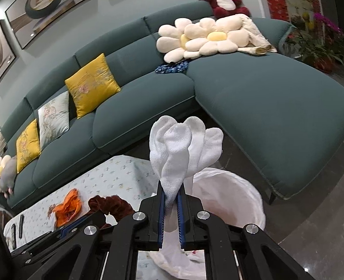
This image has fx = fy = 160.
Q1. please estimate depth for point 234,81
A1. 0.707 m

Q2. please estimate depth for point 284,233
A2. 0.510 m

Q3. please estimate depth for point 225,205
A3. 0.415 m

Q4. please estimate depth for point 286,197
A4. 0.384 m

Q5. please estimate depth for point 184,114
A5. 1.003 m

